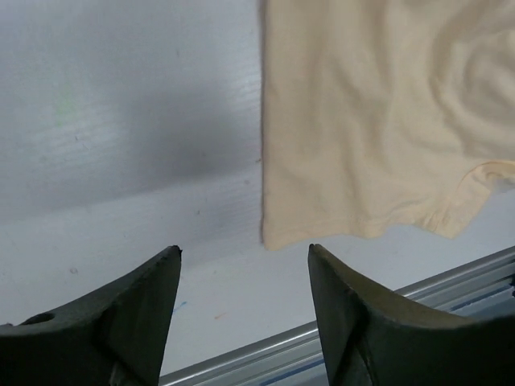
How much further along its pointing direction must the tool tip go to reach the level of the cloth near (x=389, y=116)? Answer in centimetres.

9.1

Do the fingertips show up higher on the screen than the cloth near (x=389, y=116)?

no

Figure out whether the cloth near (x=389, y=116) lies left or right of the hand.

right

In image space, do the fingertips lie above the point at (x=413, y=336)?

yes

